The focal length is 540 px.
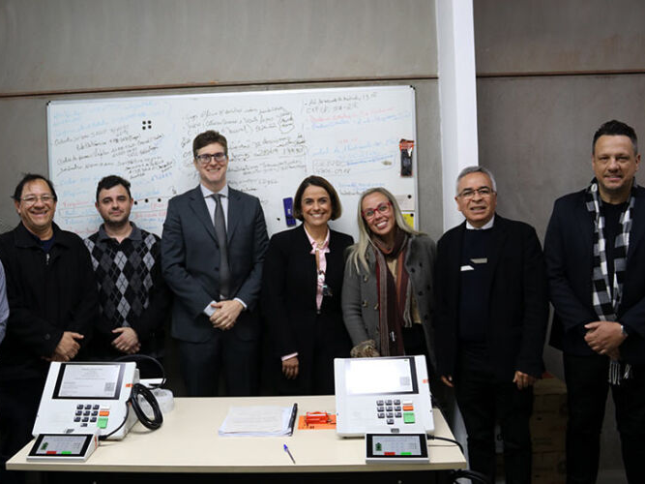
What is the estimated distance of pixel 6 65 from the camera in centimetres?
340

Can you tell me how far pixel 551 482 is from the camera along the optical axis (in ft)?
9.72

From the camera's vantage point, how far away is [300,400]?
7.34ft

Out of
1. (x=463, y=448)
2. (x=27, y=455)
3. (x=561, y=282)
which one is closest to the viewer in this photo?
(x=27, y=455)

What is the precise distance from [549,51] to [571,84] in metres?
0.25

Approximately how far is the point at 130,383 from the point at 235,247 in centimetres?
124

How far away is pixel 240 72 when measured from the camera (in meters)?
3.42

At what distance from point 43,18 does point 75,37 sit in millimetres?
245

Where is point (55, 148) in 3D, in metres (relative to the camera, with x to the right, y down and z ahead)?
(-1.71, -0.60, 3.38)

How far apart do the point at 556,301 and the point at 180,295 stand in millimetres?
1902

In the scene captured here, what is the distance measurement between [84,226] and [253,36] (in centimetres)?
163

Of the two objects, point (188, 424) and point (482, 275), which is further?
point (482, 275)

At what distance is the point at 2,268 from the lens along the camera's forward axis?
2525 millimetres

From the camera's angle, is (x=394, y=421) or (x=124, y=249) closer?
(x=394, y=421)

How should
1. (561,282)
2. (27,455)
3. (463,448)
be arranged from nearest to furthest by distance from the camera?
(27,455), (561,282), (463,448)

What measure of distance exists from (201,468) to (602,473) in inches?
112

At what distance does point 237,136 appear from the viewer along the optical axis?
3409mm

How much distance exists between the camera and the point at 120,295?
2944 mm

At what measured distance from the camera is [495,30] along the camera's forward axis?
11.5 ft

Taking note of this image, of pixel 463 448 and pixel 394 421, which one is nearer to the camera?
pixel 394 421

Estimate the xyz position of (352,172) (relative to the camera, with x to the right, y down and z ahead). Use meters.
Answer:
(0.19, -0.44, 3.42)

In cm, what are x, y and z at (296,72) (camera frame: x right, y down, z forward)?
(-17, -108, 343)

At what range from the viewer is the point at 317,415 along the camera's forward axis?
202cm
